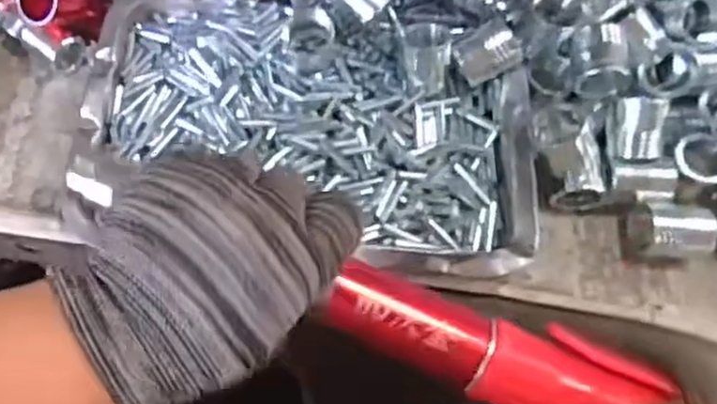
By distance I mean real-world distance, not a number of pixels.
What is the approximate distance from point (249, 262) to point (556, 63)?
277mm

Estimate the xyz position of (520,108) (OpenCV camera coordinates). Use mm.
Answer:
(89, -54, 436)

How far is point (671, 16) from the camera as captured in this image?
1.509 feet

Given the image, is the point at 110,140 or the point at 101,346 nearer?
the point at 101,346

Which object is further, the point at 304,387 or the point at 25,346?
the point at 304,387

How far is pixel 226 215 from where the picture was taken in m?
0.246

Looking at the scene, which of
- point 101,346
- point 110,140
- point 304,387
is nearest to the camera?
point 101,346

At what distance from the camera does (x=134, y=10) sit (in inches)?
17.19

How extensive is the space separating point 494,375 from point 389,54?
8.93 inches

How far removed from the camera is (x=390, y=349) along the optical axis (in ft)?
0.934

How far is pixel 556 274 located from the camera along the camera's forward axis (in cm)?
42.4

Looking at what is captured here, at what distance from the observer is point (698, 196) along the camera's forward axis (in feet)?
1.499

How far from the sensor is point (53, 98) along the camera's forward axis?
17.11 inches

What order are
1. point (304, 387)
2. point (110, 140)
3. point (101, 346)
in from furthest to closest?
point (304, 387) → point (110, 140) → point (101, 346)

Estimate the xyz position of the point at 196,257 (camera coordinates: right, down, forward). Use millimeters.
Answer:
(-57, 20, 243)

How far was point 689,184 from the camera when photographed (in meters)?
0.448

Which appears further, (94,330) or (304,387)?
(304,387)

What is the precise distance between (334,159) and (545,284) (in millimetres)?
133

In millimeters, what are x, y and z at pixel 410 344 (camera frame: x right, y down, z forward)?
(18, 54, 281)

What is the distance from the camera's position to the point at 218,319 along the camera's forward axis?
0.246 metres

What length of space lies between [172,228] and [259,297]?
3.9cm

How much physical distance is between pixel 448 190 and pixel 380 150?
1.68 inches

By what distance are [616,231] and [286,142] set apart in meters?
0.193
